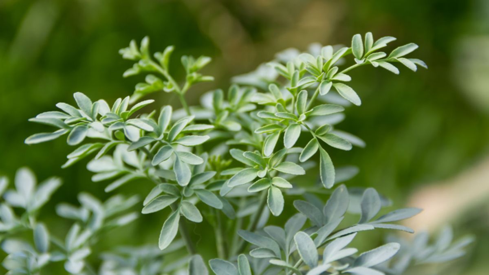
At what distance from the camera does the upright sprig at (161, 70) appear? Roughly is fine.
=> Somewhere near 33 centimetres.
